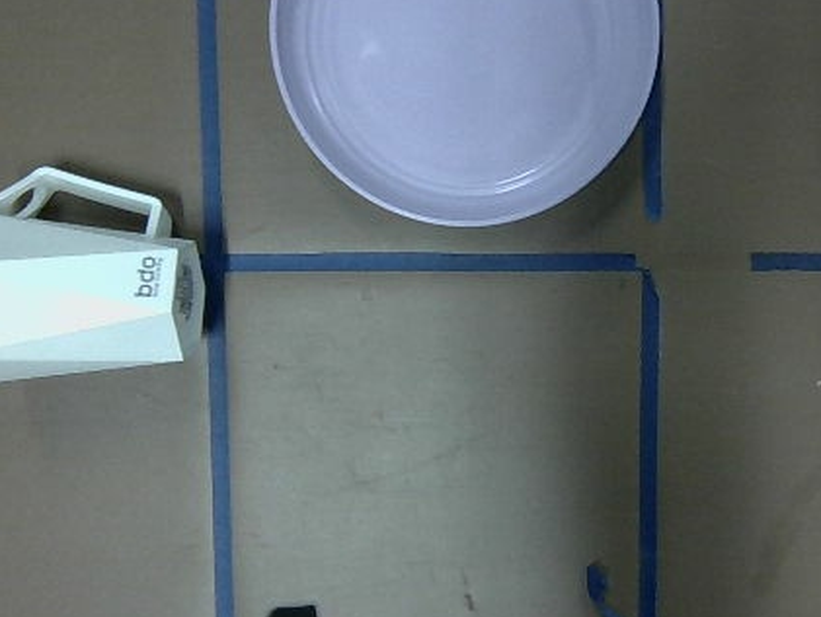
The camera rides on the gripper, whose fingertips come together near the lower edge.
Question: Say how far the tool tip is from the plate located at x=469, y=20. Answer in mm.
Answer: 382 mm from the fingertips.

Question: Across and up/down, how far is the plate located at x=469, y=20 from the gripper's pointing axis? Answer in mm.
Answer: Move the gripper 46 mm left and 166 mm up.

